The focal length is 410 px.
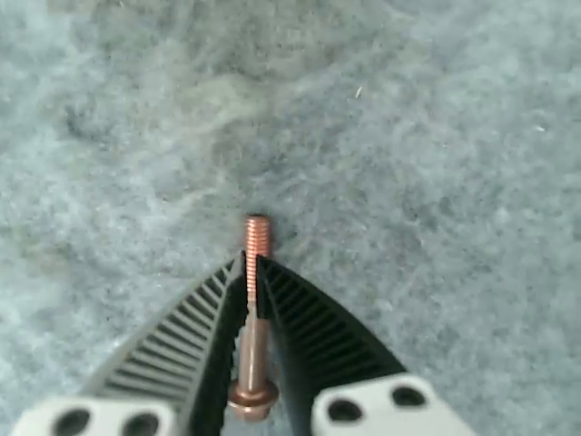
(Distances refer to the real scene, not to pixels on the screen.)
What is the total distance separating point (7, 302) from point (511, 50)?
0.20m

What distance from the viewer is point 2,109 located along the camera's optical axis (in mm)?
147

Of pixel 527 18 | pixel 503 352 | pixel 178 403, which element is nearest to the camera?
pixel 178 403

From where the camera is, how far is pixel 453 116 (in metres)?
0.14

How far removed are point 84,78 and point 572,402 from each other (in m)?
0.22

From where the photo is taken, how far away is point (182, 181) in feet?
0.48

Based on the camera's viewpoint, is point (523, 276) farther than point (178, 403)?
Yes

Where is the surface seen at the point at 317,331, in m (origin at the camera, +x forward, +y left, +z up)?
(0.097, -0.006, -0.026)

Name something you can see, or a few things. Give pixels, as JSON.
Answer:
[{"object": "copper bolt", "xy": [253, 309]}]

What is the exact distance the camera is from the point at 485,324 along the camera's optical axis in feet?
0.51

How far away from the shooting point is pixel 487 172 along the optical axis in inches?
5.63

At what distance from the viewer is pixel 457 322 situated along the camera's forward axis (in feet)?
0.51

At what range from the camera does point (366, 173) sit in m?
0.14

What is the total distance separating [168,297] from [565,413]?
0.526 feet

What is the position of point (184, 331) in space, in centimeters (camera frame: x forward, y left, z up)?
(9.5, 2.4, -2.6)

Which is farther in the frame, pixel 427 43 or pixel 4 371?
pixel 4 371

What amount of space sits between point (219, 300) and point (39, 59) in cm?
11.0

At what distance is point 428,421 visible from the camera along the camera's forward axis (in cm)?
6.9
